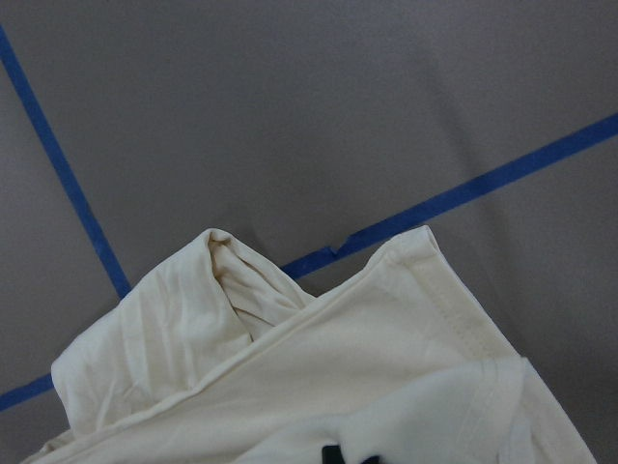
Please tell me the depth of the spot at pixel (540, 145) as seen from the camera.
roughly 22.6 centimeters
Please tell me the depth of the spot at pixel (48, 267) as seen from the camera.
roughly 27.9 centimeters
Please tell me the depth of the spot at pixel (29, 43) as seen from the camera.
roughly 26.6 centimeters
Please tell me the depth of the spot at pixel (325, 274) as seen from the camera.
roughly 25.2 centimeters
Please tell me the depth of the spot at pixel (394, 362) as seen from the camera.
roughly 24.2 centimeters
